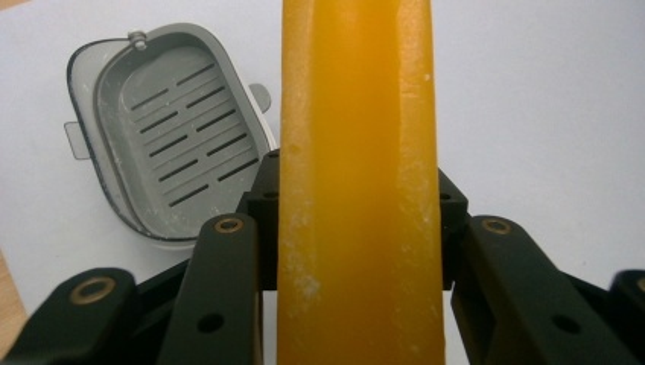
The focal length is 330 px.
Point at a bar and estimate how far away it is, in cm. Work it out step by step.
Pixel: (358, 114)
Edge pixels: (279, 182), (438, 182)
Size in the image = 438 - 279 = 159 px
Real size ~ 3.6 cm
Distance = focal length * real size / size in the image = 330 * 3.6 / 159 = 7.5 cm
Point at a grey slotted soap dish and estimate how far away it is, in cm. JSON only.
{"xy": [171, 134], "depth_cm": 19.1}
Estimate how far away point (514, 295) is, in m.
0.056
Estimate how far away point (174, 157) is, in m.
0.189
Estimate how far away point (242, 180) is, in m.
0.182
